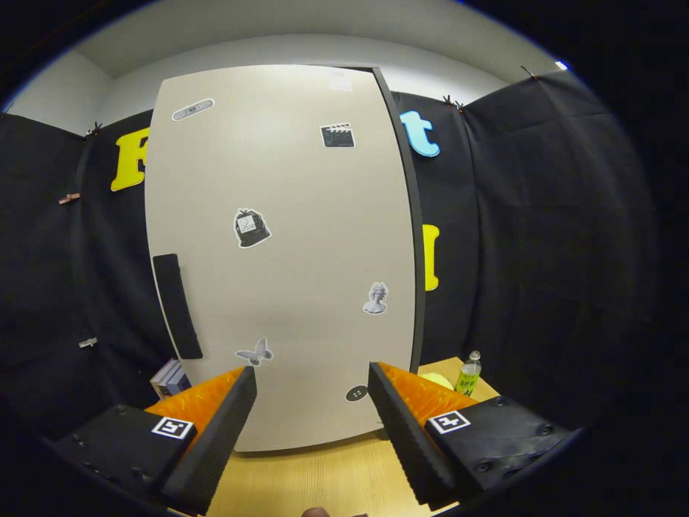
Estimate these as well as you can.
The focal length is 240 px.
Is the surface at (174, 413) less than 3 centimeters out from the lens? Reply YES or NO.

NO

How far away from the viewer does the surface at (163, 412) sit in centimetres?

6.6 centimeters

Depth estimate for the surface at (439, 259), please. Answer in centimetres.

96.6 centimeters

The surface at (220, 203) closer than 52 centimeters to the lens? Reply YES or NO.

YES

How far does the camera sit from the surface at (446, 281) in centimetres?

98.2 centimeters

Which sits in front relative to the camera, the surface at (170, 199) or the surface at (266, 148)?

the surface at (170, 199)

